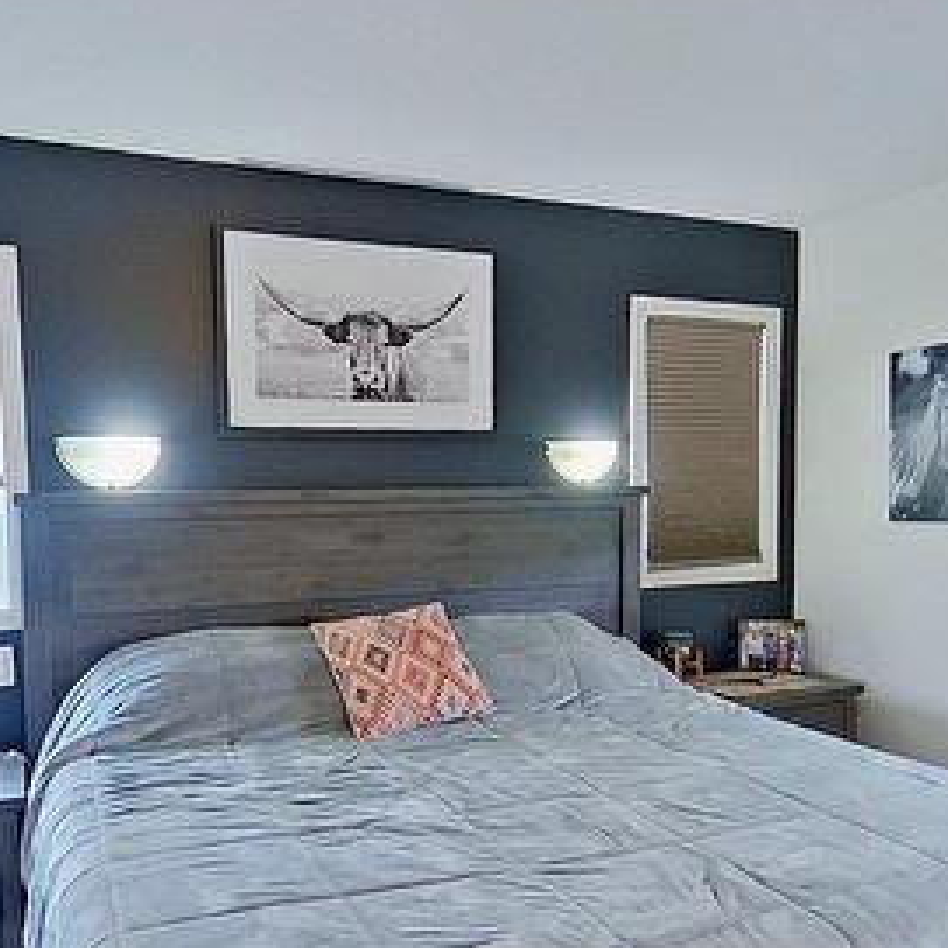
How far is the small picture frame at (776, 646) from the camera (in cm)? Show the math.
Opposite edges: (737, 645), (805, 645)
Real span ≈ 26.5 cm
Apparent span = 805 − 737 = 68 px
Focal length ≈ 1020 px
Depth = focal length × real span ÷ apparent span = 1020 × 26.5 ÷ 68 = 397.5 cm
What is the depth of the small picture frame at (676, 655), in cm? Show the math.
Opposite edges: (684, 630), (684, 680)
Real span ≈ 18.7 cm
Apparent span = 680 − 630 = 50 px
Depth = focal length × real span ÷ apparent span = 1020 × 18.7 ÷ 50 = 381.5 cm
